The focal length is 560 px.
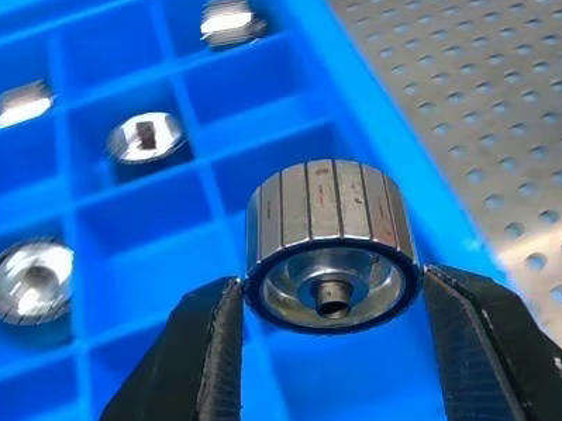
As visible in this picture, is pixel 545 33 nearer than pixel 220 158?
No

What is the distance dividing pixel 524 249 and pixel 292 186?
0.148 meters

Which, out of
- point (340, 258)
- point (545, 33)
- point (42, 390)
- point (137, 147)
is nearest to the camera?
point (340, 258)

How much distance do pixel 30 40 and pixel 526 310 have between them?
9.02 inches

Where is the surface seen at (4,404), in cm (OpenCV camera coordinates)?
(-8.8, 6.2, 17.4)

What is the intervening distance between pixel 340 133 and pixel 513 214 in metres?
0.088

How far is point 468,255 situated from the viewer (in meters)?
0.141

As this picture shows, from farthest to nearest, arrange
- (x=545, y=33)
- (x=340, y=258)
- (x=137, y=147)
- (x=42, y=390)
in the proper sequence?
(x=545, y=33) > (x=137, y=147) > (x=42, y=390) > (x=340, y=258)

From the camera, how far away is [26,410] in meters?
0.179

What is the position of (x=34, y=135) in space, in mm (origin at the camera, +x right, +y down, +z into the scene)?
(-100, -30, 223)

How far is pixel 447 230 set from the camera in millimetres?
147

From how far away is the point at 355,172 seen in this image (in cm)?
11.8

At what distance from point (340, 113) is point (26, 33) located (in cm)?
14.2

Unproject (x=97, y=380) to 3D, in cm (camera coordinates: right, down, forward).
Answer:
(-5.4, 5.0, 16.2)

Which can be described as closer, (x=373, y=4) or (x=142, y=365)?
(x=142, y=365)

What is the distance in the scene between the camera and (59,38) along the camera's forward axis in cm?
23.8

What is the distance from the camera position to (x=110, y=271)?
209 millimetres

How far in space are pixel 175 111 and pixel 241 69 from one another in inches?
1.30

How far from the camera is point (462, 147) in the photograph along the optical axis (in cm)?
25.6

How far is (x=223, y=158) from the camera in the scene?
0.201m

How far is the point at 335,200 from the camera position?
10.9cm

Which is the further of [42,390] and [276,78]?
[276,78]

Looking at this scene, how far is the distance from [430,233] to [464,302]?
0.209 feet
